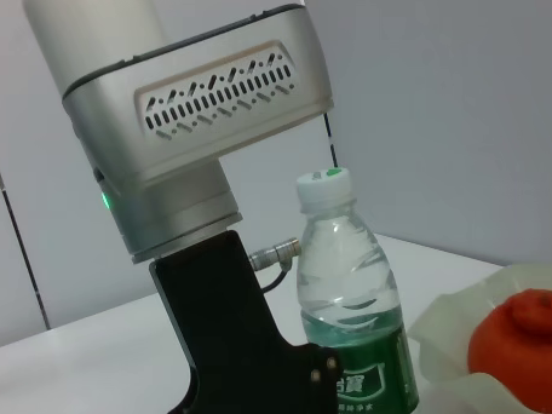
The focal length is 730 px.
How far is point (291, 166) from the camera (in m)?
0.948
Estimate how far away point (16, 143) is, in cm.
82.3
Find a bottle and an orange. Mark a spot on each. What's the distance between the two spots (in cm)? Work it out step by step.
Bottle: at (351, 327), depth ≈ 41.9 cm
Orange: at (539, 345), depth ≈ 44.6 cm
Offset in the image plane ≈ 11.7 cm
Depth offset = 44.6 − 41.9 = 2.7 cm
Distance = √(offset in the image plane² + depth offset²) = √(11.7² + 2.7²) = 12.0 cm
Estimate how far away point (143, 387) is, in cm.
63.2
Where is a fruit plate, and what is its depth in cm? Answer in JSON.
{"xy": [454, 327], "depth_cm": 51.2}
